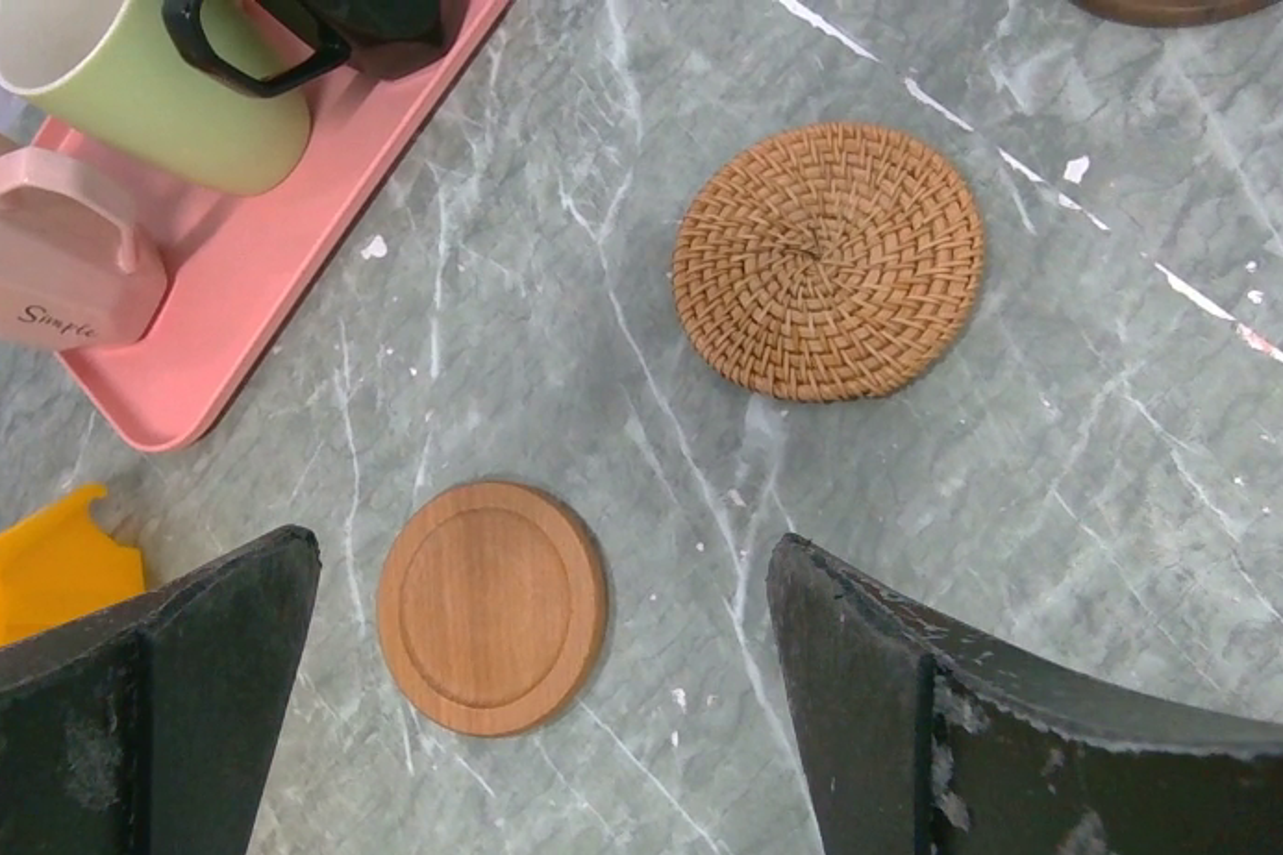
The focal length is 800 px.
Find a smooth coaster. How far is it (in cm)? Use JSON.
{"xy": [493, 574], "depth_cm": 28.5}
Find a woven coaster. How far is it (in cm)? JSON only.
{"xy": [830, 226], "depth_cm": 26.3}
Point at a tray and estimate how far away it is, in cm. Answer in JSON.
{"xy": [247, 248], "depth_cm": 37.1}
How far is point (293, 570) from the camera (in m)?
0.138
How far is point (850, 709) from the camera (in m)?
0.104
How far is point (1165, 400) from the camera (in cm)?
22.3
